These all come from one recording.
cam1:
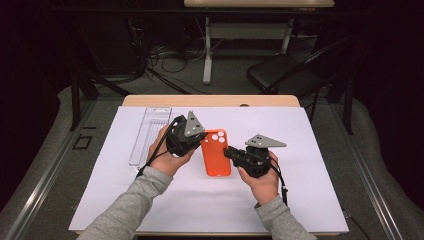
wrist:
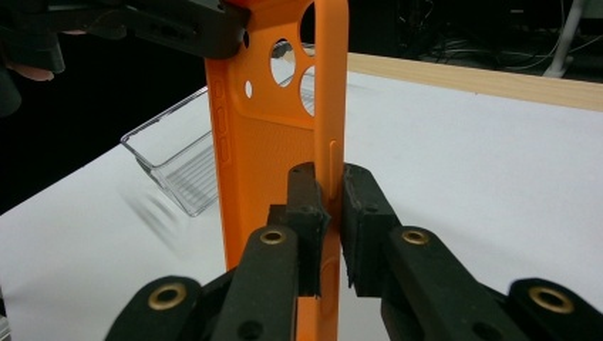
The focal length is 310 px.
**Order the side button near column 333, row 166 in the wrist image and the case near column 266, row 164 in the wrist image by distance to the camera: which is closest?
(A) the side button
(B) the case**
A

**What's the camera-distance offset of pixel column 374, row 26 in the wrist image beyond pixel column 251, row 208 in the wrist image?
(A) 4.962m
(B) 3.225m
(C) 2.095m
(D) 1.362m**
D

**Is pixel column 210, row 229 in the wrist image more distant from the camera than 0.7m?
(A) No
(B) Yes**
A

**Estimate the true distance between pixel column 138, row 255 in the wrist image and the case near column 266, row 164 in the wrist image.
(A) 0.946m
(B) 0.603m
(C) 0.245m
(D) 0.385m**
C

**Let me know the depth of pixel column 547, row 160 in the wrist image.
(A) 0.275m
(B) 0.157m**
A

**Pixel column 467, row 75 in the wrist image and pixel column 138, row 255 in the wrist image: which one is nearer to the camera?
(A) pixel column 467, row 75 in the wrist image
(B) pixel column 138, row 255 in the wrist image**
B

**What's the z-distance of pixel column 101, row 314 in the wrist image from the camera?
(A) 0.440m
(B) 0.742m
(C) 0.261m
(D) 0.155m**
C

